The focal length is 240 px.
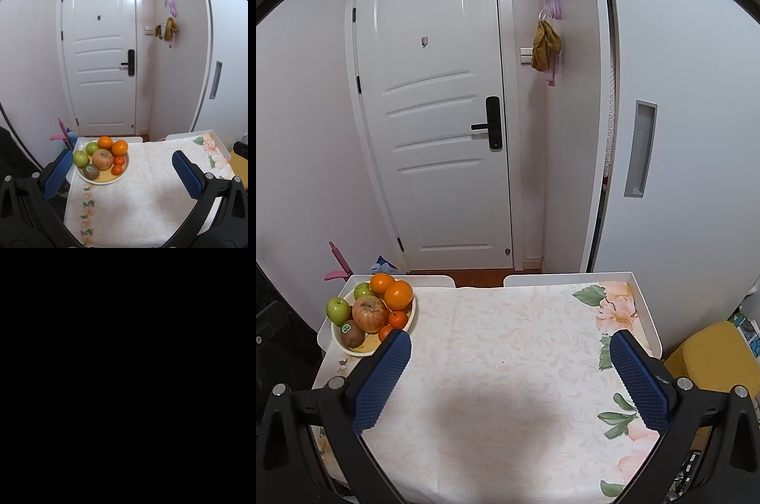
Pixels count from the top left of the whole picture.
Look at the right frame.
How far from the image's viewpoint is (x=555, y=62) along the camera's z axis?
0.507 metres

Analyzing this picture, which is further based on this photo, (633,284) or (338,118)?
(338,118)

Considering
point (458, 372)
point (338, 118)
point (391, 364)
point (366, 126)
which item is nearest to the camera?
point (391, 364)

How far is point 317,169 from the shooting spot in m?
0.747

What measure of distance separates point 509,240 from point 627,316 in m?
1.113

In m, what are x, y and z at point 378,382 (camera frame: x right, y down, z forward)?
(-0.050, 0.049, 0.071)

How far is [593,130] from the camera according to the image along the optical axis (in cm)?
38.2

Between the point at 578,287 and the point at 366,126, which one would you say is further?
the point at 366,126

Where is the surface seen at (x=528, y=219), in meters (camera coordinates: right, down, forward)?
(0.116, -0.194, 1.378)

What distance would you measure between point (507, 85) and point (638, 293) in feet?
3.371

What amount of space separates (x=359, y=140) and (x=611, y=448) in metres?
1.552

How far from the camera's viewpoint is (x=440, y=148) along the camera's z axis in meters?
1.113

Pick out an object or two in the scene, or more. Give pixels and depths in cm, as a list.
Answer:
- floral tablecloth (508, 369): 34.8 cm

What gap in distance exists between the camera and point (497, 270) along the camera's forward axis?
1625 mm

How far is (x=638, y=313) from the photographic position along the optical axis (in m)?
0.402

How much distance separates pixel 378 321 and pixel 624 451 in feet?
1.504

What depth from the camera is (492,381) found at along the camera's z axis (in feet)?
1.085

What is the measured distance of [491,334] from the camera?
1.324 ft
